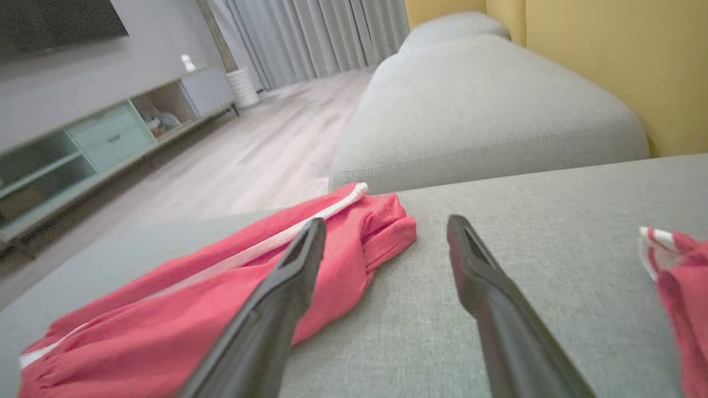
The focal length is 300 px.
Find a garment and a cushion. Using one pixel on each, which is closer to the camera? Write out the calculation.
Garment: pixel (125, 346), depth ≈ 17.8 cm
Cushion: pixel (475, 111), depth ≈ 55.5 cm
Comparison: 17.8 < 55.5
Closer: garment
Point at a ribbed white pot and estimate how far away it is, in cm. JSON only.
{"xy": [239, 77], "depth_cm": 295.8}
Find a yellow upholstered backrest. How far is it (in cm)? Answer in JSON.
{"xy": [655, 24], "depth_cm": 45.0}
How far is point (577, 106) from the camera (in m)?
0.503
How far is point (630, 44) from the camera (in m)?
0.523
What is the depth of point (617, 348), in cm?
16.0
